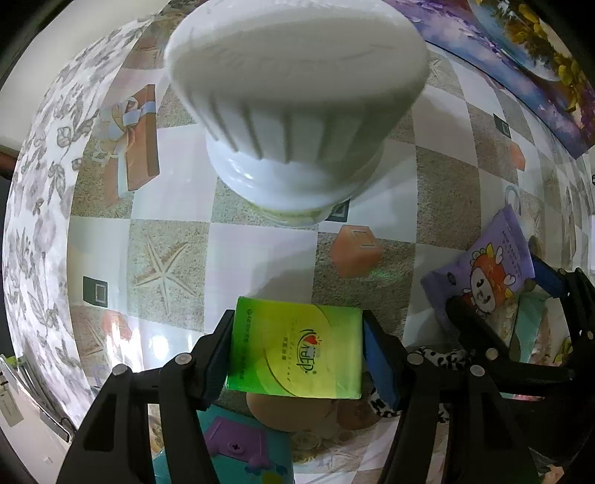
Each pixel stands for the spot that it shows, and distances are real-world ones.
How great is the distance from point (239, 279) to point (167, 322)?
0.191 feet

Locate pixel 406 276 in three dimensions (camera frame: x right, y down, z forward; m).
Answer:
(0.067, 0.013, 0.127)

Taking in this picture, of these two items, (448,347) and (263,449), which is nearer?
(263,449)

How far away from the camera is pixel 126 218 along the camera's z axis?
12.2 cm

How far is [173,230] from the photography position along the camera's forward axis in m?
0.12

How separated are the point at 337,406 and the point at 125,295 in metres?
0.16

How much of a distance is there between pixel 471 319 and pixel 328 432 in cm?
12.3

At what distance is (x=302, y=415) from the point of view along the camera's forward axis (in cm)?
11.4

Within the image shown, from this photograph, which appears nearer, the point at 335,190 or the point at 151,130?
the point at 335,190

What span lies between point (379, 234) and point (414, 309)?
0.174ft

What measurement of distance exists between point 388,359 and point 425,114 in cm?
16.2

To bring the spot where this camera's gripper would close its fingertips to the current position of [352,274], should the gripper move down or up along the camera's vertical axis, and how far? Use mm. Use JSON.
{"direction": "up", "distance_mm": 24}

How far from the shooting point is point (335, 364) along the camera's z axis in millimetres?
95

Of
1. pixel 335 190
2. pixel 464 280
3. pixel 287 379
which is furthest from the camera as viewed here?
pixel 464 280

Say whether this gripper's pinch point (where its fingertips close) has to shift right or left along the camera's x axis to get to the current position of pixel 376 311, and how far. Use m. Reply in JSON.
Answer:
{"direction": "right", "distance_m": 0.047}

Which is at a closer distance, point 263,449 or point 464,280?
point 263,449

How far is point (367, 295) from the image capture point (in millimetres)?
127

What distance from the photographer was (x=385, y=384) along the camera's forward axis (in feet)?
0.24

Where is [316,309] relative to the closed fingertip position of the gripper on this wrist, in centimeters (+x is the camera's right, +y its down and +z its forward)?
(1.0, -0.9, -2.3)

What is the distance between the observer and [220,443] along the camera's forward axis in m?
0.09

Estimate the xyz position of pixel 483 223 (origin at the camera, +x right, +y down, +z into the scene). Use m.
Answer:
(0.139, -0.024, 0.126)

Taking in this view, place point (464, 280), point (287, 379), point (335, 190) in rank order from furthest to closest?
point (464, 280) > point (287, 379) > point (335, 190)

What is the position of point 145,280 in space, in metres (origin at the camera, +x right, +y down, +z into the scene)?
(-0.098, 0.016, 0.124)

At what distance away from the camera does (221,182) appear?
124 millimetres

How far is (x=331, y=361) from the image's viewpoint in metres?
0.10

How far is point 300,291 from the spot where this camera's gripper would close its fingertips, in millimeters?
16

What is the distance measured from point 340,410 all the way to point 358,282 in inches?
3.52
